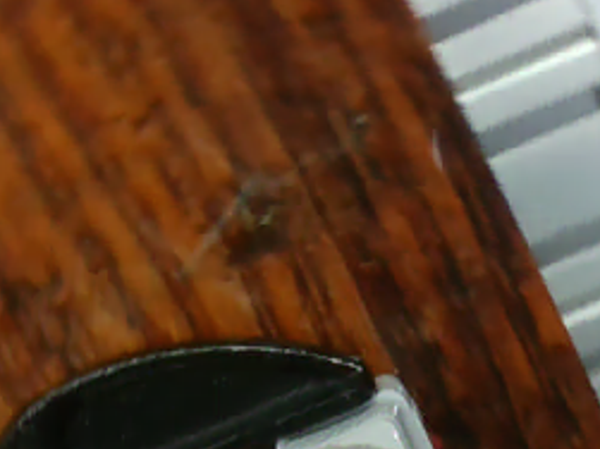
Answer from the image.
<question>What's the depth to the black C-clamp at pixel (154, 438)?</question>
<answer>approx. 33.3 centimeters</answer>
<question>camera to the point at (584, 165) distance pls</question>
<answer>approx. 33.7 centimeters</answer>
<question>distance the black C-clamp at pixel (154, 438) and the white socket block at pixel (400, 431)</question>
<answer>approx. 7.6 centimeters</answer>
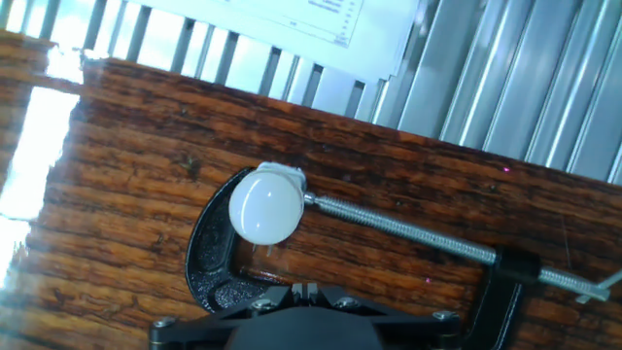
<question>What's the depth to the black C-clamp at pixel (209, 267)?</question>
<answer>approx. 38.7 centimeters</answer>
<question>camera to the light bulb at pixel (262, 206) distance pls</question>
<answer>approx. 28.1 centimeters</answer>
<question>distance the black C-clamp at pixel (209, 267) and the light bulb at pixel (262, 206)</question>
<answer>approx. 13.6 centimeters</answer>
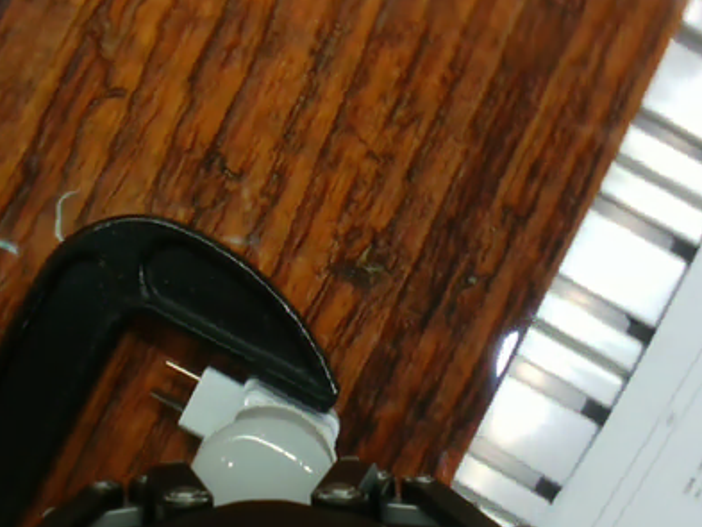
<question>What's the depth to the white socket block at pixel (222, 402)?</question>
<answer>approx. 34.0 centimeters</answer>
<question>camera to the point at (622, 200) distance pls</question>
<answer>approx. 36.1 centimeters</answer>
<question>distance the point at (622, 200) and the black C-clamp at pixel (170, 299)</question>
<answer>approx. 19.9 centimeters</answer>
